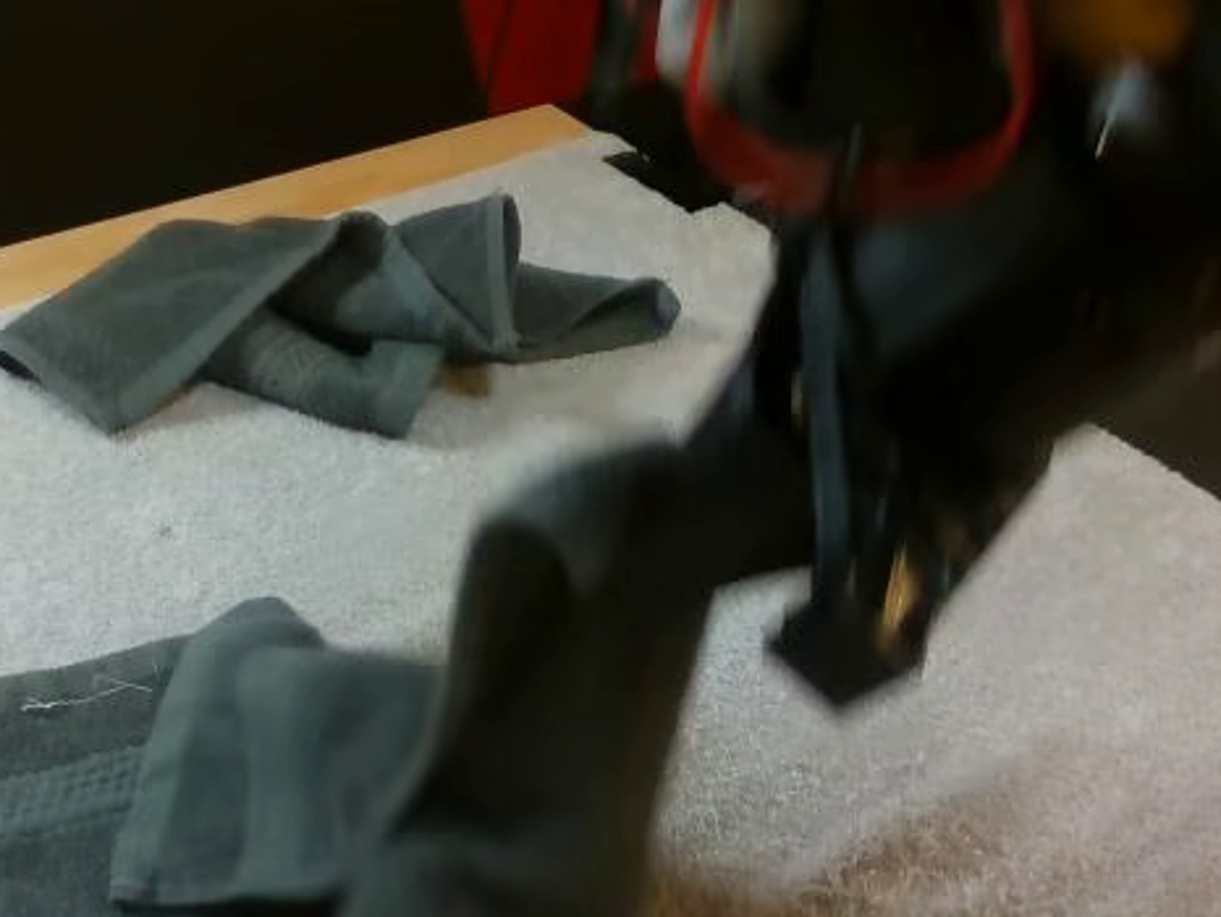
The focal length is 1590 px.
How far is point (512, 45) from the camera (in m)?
1.031
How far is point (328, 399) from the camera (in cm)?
64.2
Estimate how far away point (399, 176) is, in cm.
83.7
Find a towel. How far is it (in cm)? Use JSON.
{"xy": [334, 320], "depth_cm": 66.3}
